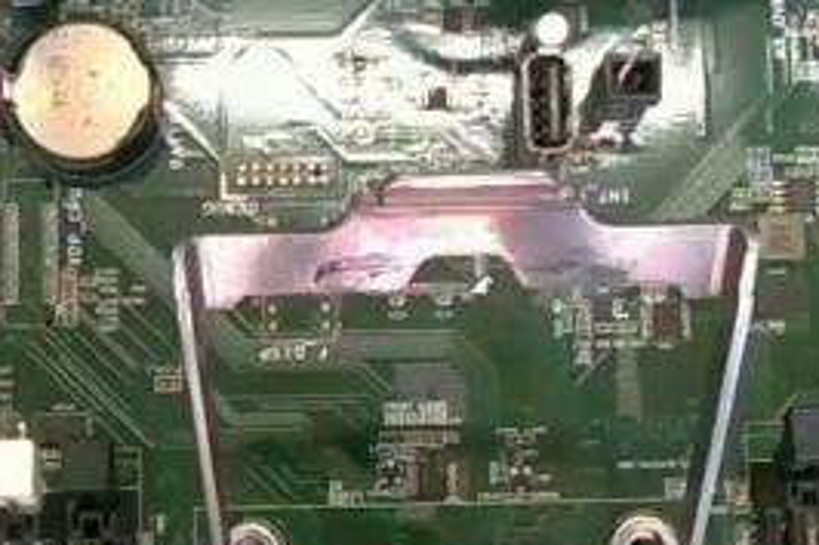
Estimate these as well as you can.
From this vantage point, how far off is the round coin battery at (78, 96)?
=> ~17.2 centimetres
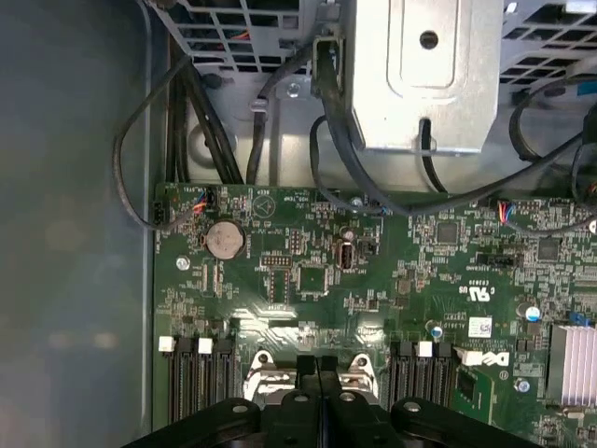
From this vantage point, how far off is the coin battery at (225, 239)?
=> ~19.9 centimetres
